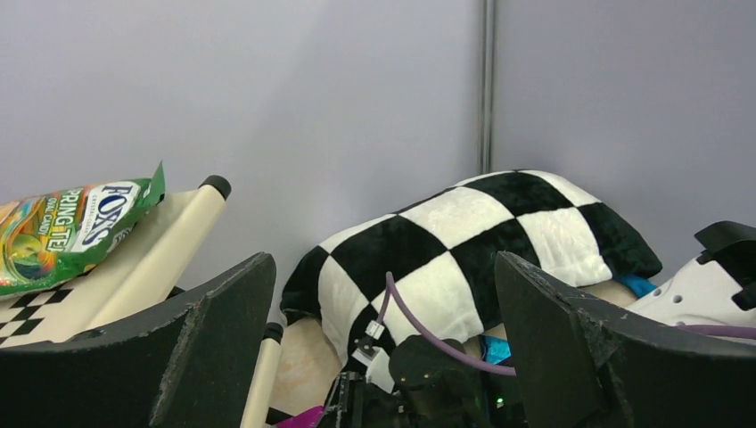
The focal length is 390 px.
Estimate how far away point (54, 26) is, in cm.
44.6
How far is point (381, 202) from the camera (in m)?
0.882
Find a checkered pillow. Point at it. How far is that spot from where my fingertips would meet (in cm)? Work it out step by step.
Where the fingertips would meet: pixel (384, 264), depth ≈ 14.9 cm
Checkered pillow: pixel (523, 213), depth ≈ 68.5 cm
Ahead = object depth − fingertip depth = 68.5 − 14.9 = 53.6 cm
Right of the fingertips ≈ 24.8 cm
Down from the fingertips ≈ -2.0 cm
Straight-line distance = √(ahead² + right² + down²) = √(53.6² + 24.8² + (-2.0)²) = 59.1 cm
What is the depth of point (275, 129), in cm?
66.4
